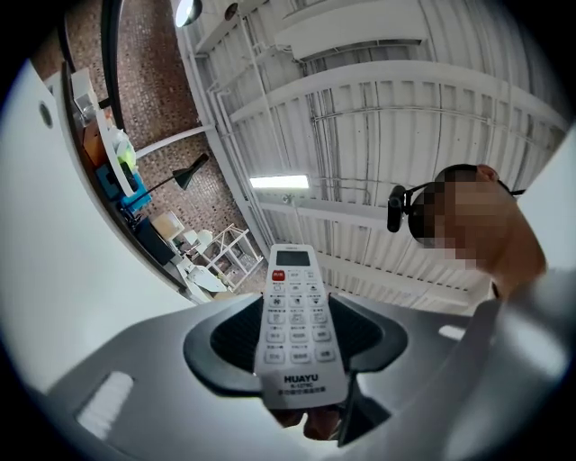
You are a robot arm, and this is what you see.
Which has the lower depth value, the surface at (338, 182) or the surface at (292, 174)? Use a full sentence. Of the two, the surface at (338, 182) and the surface at (292, 174), the one nearest the camera is the surface at (292, 174).
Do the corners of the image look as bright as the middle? No, the corners are dark, as the wide-angle lens leaves black edges there.
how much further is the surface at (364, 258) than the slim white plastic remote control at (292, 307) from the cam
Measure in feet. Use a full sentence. The range offset of the surface at (364, 258) beyond the slim white plastic remote control at (292, 307) is 9.0 feet.
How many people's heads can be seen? There is one person's head in view.
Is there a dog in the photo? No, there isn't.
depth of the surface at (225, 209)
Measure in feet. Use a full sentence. The distance from the camera to the surface at (225, 209) is 9.7 feet.
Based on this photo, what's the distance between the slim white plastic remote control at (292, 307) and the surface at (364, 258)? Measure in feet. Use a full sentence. The distance of the slim white plastic remote control at (292, 307) from the surface at (364, 258) is about 10.7 feet.
